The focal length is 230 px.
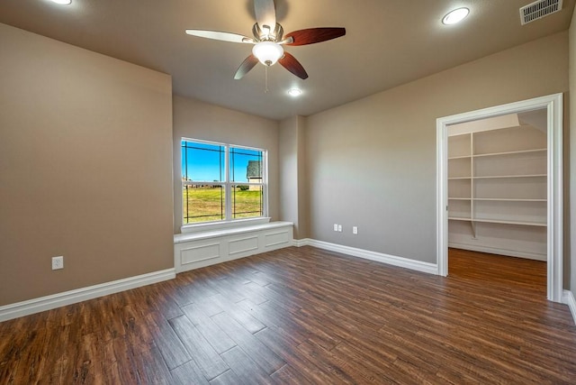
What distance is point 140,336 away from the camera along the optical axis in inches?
74.3

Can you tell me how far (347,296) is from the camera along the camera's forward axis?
2584 millimetres

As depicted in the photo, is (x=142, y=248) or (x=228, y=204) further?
(x=228, y=204)

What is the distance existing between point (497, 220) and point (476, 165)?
1.06 m

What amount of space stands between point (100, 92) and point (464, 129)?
19.2 feet

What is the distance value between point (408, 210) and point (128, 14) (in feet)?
13.0

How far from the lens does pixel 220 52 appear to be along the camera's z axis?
8.37ft

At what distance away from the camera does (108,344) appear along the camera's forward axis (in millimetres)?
1791

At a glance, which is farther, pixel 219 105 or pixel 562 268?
pixel 219 105

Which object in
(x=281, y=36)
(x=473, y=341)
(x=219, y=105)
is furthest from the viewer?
(x=219, y=105)

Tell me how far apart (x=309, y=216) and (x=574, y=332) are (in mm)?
3648

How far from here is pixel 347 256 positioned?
13.4 ft

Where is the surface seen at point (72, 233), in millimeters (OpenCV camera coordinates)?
(-2325, 437, 2475)

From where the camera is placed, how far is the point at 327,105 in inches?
166

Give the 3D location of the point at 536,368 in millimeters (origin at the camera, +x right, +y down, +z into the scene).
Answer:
(1637, 1155, 1510)

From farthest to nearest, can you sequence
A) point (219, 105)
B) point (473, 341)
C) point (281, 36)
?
point (219, 105) → point (281, 36) → point (473, 341)

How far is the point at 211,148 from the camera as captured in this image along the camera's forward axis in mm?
4266

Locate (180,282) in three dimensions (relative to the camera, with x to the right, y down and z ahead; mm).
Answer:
(-1410, 1180, 3008)

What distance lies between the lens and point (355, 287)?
2.82 meters

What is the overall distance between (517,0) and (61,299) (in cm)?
506

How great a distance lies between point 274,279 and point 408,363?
5.96 ft

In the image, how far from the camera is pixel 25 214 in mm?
2254

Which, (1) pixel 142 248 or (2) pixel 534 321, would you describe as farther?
(1) pixel 142 248
